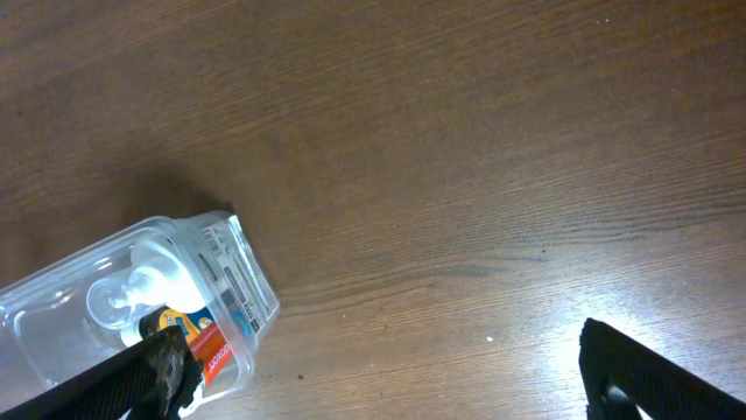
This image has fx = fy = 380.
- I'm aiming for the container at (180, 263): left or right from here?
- Left, that's it.
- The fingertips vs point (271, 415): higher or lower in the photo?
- The fingertips are higher in the photo.
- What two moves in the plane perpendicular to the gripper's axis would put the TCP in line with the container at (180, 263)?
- Shift 12.4 cm left and 6.3 cm down.
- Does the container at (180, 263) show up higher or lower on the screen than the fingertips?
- The container at (180, 263) is higher in the 2D image.
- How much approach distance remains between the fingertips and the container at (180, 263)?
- 13.6 cm in the pointing direction.
